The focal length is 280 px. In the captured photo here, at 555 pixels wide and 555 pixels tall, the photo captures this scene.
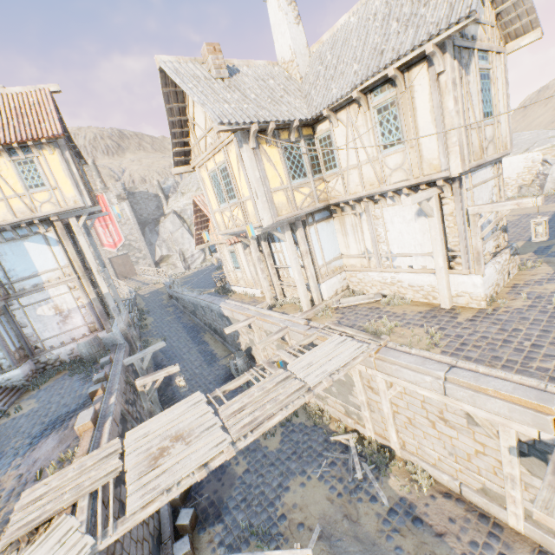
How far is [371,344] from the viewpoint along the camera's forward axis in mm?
7816

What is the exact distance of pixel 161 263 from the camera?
4875 cm

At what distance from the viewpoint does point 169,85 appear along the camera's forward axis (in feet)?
31.5

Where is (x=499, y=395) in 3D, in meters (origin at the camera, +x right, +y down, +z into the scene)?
(4.18, 2.23, 5.23)

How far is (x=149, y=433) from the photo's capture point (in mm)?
6684

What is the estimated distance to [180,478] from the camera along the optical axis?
5.27 metres

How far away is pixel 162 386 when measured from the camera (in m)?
15.3

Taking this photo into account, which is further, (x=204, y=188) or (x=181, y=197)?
(x=181, y=197)

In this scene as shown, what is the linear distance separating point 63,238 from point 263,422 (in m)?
13.0

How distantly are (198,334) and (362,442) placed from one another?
539 inches

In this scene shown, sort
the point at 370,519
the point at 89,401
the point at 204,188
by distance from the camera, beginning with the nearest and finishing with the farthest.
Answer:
the point at 370,519, the point at 89,401, the point at 204,188

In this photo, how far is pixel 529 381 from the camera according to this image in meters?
5.32

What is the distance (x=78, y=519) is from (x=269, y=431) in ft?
20.8

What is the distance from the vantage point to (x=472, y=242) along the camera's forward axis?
26.1ft

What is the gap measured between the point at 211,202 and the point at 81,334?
945 cm

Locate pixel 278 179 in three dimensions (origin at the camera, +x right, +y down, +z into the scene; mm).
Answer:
(44, -3310, 9414)

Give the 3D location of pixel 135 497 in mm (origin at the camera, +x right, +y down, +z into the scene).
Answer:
(-2615, 4054, 5117)

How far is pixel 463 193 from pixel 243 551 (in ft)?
36.1

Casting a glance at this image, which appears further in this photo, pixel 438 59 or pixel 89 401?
pixel 89 401

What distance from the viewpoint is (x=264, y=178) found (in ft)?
29.6

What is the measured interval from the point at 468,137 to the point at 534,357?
557 centimetres

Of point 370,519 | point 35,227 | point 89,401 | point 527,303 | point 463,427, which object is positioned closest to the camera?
point 463,427

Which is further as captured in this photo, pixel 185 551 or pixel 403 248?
pixel 403 248
